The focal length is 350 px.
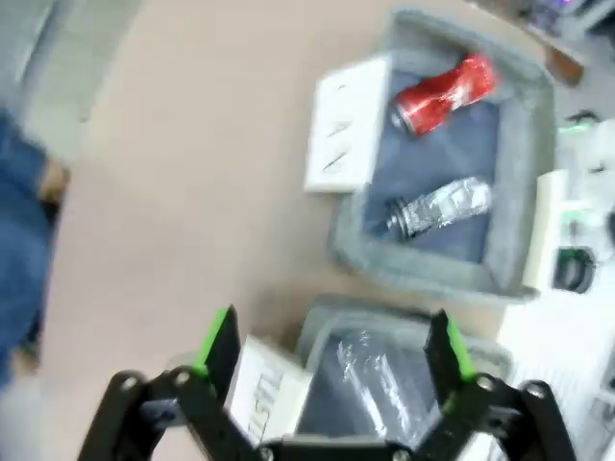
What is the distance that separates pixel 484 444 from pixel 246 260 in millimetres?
353

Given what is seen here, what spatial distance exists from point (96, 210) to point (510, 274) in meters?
0.52

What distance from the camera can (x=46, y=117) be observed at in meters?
1.38

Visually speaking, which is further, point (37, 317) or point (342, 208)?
point (37, 317)

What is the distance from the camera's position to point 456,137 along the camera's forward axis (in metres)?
0.39

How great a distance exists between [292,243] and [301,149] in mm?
108

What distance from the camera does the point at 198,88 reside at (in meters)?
0.39

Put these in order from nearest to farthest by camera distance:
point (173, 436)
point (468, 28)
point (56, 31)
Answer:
1. point (468, 28)
2. point (173, 436)
3. point (56, 31)

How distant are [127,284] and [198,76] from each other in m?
0.27

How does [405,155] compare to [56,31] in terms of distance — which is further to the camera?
[56,31]

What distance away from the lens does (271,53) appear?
39.0cm

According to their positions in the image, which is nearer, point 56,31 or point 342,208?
point 342,208

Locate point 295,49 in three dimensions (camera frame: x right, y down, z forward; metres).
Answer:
(-0.015, -0.231, 0.391)

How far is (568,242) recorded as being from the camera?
1.592 ft

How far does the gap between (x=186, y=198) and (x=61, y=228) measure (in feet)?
0.62

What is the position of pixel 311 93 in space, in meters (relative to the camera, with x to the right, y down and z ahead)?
(0.005, -0.169, 0.391)

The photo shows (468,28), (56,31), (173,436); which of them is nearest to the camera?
(468,28)

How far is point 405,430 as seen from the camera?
38.3cm

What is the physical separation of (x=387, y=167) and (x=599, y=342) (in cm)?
64.7

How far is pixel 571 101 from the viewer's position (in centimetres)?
101.1

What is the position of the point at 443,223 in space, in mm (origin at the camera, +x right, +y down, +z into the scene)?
(150, -14, 366)

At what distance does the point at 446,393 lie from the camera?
110 mm

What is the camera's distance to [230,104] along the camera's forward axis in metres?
0.39
